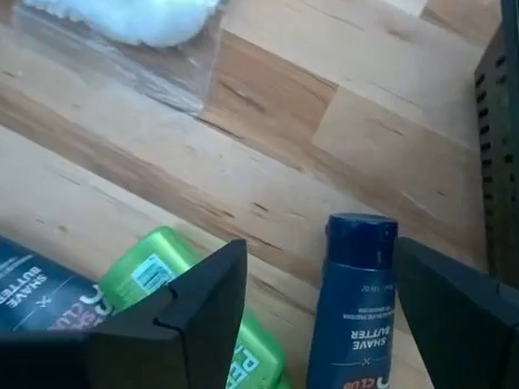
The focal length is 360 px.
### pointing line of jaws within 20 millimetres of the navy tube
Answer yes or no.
no

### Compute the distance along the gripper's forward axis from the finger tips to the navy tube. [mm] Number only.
20

